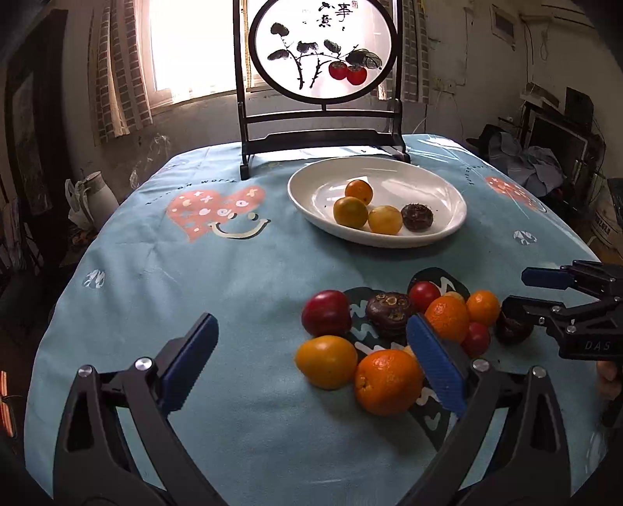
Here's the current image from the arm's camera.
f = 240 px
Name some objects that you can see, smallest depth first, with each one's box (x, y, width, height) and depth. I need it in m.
orange fruit: [354, 350, 70, 66], 0.117 m
orange fruit: [294, 336, 64, 54], 0.137 m
orange fruit: [424, 295, 46, 48], 0.144 m
red tomato: [461, 322, 30, 36], 0.145 m
orange fruit: [466, 290, 35, 37], 0.162 m
red tomato: [301, 290, 51, 47], 0.168 m
red tomato: [409, 281, 32, 32], 0.185 m
yellow tomato: [368, 206, 35, 29], 0.247 m
orange fruit: [333, 197, 35, 31], 0.261 m
orange fruit: [345, 179, 28, 27], 0.305 m
white oval plate: [288, 156, 179, 92], 0.360 m
red tomato: [329, 61, 19, 19], 0.390 m
red tomato: [346, 65, 21, 21], 0.393 m

